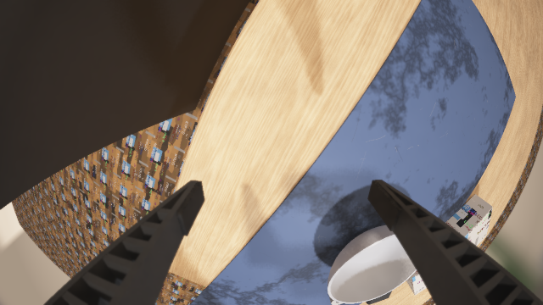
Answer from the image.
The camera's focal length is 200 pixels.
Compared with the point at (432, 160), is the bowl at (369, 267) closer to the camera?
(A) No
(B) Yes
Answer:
A
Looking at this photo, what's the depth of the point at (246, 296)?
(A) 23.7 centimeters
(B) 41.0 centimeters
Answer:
A
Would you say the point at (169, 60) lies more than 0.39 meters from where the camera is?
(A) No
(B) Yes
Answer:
B
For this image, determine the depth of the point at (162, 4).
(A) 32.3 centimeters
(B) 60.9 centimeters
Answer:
A
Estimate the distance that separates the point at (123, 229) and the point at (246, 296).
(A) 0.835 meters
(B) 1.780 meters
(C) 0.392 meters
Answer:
B
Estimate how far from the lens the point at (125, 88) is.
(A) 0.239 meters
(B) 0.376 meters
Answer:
B
